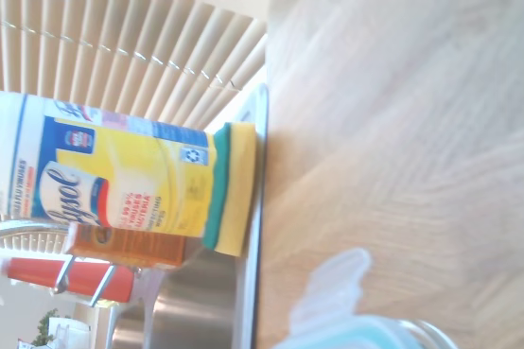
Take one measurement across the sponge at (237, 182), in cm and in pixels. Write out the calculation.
Physical size ≈ 10.4 cm
Opposite edges: (228, 253), (246, 123)
Size in pixels = √((246 - 228)² + (253 - 123)²) = 131 px
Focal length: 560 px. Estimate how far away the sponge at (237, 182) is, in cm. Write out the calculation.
Depth = focal length × physical size / size in pixels = 560 × 10.4 / 131 = 44.5 cm
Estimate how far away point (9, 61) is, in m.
0.703
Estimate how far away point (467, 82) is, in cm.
24.1
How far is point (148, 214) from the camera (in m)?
0.521
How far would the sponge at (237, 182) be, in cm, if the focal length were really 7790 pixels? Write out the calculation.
Depth = focal length × physical size / size in pixels = 7790 × 10.4 / 131 = 618.4 cm
